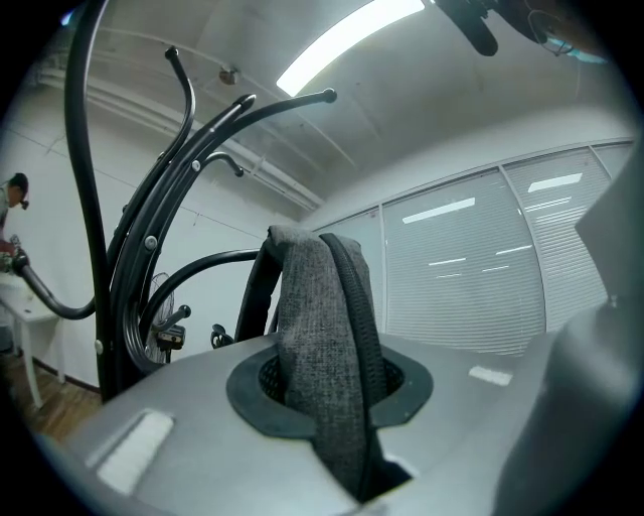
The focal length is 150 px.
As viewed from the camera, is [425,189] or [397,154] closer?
[425,189]

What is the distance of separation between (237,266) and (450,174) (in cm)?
220.2

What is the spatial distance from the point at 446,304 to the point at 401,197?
93.2 cm

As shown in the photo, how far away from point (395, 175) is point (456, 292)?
1.160m

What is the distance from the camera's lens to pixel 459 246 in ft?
2.655

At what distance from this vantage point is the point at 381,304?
3.579ft

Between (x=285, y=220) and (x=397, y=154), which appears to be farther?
(x=285, y=220)

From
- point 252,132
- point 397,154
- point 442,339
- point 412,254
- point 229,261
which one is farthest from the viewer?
point 252,132

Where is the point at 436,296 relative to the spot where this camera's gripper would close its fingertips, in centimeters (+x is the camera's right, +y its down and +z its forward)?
(72.8, 21.0, 72.9)

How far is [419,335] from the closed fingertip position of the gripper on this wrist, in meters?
1.064

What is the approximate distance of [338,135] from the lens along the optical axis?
1.683 metres

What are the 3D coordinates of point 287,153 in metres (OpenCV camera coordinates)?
(-0.501, -1.441, 1.863)

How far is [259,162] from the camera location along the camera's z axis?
133.5 cm

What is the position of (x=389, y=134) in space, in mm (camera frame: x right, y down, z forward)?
(811, -1481, 1464)

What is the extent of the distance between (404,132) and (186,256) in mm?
2679

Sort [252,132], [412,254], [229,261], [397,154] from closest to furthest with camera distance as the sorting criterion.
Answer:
[229,261] < [412,254] < [397,154] < [252,132]

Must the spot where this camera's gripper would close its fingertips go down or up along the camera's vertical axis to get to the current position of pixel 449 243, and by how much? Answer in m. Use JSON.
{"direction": "up", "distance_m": 0.143}

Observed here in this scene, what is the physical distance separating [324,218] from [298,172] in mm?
888

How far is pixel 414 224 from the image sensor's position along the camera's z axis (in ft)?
3.572

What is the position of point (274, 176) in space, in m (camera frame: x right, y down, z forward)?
(-0.564, -0.920, 1.594)

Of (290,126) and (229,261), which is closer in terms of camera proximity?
(229,261)

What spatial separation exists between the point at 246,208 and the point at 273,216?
38.8 centimetres

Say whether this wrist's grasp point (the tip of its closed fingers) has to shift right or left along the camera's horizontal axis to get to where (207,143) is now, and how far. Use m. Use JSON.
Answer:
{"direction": "left", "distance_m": 0.139}

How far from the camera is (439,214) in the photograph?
95.8cm

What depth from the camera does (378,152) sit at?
1.532m

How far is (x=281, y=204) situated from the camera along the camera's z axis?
2142 millimetres

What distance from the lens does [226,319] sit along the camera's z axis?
4.403ft
